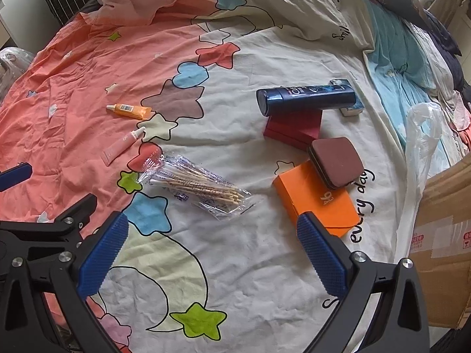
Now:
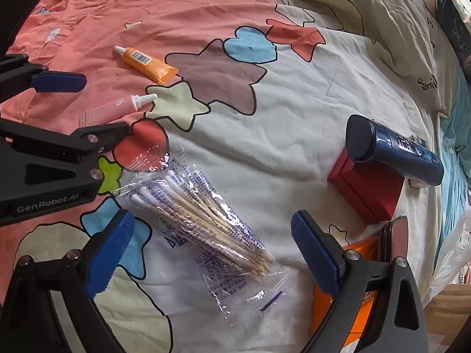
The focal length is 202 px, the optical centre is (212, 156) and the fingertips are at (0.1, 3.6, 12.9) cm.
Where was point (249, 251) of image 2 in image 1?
[224, 188]
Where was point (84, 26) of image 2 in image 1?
[75, 98]
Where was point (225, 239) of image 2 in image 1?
[207, 185]
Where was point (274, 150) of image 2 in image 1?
[221, 131]
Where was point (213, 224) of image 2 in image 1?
[198, 179]
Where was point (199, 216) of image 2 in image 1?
[189, 178]
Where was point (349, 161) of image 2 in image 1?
[269, 118]
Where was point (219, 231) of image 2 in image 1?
[202, 182]
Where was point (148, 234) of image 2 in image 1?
[165, 202]
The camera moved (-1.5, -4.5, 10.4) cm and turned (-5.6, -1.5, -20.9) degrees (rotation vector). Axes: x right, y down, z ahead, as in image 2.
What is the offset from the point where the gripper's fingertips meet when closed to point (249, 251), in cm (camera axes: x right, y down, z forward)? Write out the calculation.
Match in image 1: (224, 188)
Lens distortion: too large to triangulate
Depth ≈ 12.1 cm
Right of the camera ≈ 2.4 cm
Down from the camera ≈ 6.3 cm
From the fingertips = (right, down, depth) − fingertips = (2.4, 6.3, 12.1) − (0.1, 3.6, 12.9) = (2.3, 2.7, -0.8) cm
Between the fingers? no
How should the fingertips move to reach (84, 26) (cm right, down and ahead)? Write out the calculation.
Match in image 1: (75, 98)
Lens distortion: too large to triangulate
Depth ≈ 17.8 cm
Right of the camera ≈ -16.5 cm
Down from the camera ≈ -16.7 cm
From the fingertips = (right, down, depth) − fingertips = (-16.5, -16.7, 17.8) − (0.1, 3.6, 12.9) = (-16.6, -20.3, 4.9) cm
Between the fingers? no
